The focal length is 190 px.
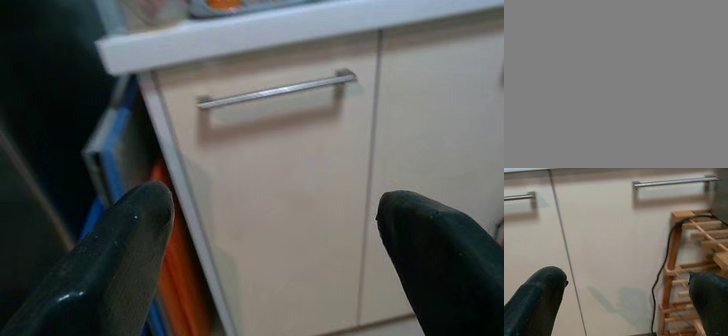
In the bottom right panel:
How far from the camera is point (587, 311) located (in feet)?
2.21

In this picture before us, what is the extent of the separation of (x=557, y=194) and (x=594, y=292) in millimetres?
326

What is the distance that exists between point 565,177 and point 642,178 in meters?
0.17

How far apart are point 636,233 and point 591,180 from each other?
0.579ft

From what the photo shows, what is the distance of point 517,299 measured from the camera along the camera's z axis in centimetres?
6.5

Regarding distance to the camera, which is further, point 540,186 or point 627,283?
point 627,283

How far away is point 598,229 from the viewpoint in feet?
1.65

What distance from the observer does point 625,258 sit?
22.03 inches

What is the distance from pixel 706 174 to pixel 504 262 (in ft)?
1.84

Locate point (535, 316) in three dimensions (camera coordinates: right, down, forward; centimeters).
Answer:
(-2.8, 2.2, 6.5)

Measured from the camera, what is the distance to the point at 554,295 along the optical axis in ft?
0.28

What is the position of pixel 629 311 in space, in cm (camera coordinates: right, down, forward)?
(4.8, 22.1, 70.3)

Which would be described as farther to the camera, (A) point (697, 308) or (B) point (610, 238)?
(B) point (610, 238)

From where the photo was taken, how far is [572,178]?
0.43 metres

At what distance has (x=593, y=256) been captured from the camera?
21.43 inches

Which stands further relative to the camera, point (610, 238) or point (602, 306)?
point (602, 306)

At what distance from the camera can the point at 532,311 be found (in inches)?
2.48

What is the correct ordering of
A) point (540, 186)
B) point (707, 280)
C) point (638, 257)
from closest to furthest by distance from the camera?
point (707, 280) → point (540, 186) → point (638, 257)

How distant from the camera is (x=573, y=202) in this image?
0.46m

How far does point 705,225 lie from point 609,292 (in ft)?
1.15

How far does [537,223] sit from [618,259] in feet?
0.78

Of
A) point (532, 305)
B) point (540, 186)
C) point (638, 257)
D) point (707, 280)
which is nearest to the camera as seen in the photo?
point (532, 305)

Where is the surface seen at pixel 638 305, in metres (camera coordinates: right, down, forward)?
(0.081, 0.193, 0.688)
